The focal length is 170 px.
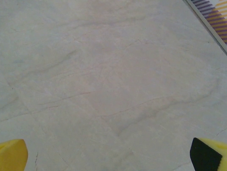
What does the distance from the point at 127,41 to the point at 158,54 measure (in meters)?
0.051

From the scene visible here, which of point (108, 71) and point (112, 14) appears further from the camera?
point (112, 14)

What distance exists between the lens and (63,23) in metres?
0.260

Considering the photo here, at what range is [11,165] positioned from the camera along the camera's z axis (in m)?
0.078

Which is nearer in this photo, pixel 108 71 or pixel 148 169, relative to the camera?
pixel 148 169

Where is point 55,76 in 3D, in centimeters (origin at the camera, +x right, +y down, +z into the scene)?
(-7.2, -1.1, 20.5)

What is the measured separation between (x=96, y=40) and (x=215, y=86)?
0.182 m

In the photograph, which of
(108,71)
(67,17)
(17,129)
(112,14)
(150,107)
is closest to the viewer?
(17,129)

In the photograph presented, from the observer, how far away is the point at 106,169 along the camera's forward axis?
15.7 centimetres

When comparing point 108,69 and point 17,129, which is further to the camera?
point 108,69

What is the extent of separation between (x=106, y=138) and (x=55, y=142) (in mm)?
52

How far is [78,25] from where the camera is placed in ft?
0.861

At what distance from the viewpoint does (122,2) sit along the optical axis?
317 mm

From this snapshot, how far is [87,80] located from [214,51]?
21.9 cm

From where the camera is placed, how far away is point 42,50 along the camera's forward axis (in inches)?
8.81

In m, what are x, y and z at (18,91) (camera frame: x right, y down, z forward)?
(-0.109, 0.007, 0.186)

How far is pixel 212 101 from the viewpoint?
22.2 cm

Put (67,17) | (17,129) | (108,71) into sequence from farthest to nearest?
(67,17)
(108,71)
(17,129)

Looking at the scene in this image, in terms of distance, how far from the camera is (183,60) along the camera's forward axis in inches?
10.10

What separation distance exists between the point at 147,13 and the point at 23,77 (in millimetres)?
241

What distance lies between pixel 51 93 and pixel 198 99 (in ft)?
0.606

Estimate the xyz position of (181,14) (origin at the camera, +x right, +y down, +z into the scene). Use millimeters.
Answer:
(132, -137, 325)

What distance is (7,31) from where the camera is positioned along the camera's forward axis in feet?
0.763
